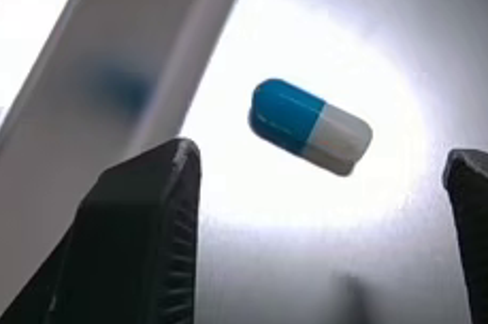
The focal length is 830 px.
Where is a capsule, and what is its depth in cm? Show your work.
Location: (290, 118)
Endpoints: (252, 99), (363, 154)
Size in pixels = sqrt((363 - 252)^2 + (154 - 99)^2) = 124 px
Actual size ≈ 2.0 cm
Depth = focal length * actual size / size in pixels = 830 * 2.0 / 124 = 13.4 cm
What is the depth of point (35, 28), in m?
0.114
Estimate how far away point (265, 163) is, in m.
0.133
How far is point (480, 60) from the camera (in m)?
0.146
